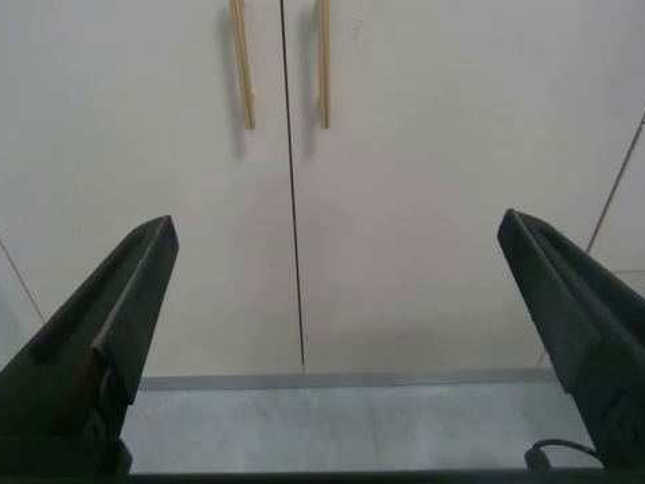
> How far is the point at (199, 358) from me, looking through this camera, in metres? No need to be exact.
0.71 metres
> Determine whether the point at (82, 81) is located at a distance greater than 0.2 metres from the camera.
Yes
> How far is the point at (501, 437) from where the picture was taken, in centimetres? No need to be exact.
76 centimetres
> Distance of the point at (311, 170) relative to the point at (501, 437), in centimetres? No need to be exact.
59 centimetres
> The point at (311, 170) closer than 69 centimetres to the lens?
Yes
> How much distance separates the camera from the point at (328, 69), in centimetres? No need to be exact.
43 centimetres
